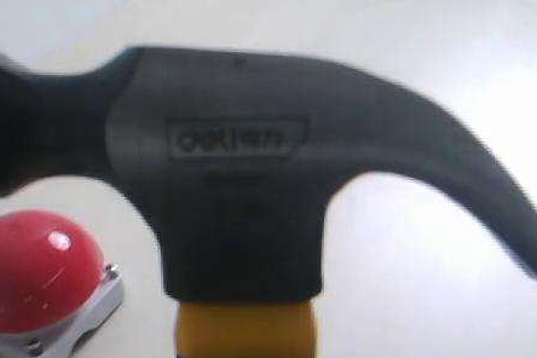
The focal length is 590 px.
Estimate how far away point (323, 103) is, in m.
0.079
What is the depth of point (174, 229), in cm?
8.5
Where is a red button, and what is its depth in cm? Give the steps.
Location: (28, 269)
Edge pixels: (28, 211), (28, 331)
Apparent span = 331 - 211 = 120 px
True span ≈ 7.4 cm
Distance from the camera = focal length · true span / apparent span = 590 · 7.4 / 120 = 36.4 cm
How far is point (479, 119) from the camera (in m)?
0.532
